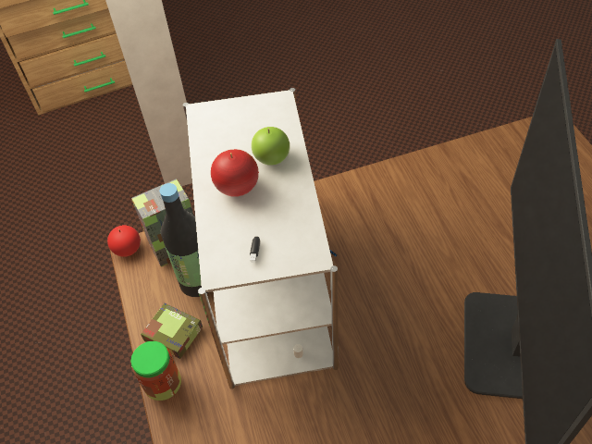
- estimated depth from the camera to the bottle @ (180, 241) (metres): 1.26
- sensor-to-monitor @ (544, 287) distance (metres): 1.03
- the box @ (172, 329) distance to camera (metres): 1.33
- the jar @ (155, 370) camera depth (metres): 1.19
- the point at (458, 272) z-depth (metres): 1.41
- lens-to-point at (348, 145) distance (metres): 2.92
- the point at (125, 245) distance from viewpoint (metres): 1.44
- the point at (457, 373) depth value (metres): 1.27
